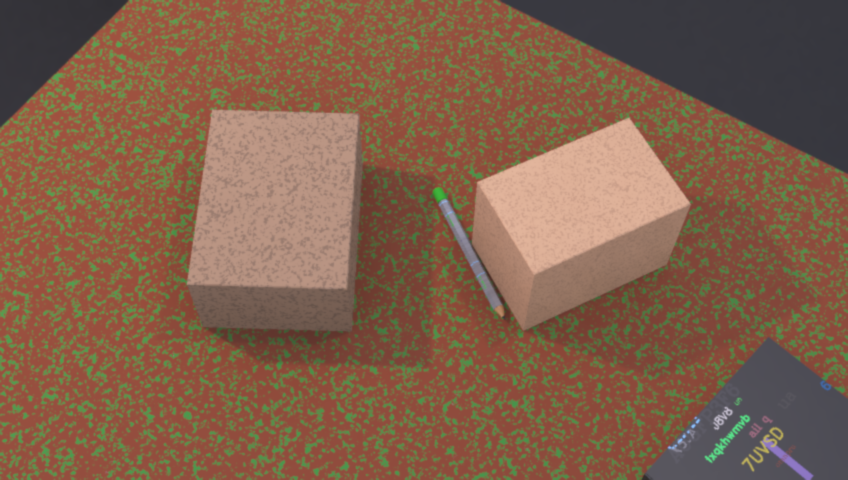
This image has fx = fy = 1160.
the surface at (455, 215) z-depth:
95.3 cm
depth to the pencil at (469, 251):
93.4 cm
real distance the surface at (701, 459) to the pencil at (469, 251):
24.2 cm
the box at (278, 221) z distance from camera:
87.0 cm
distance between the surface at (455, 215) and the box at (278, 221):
15.9 cm
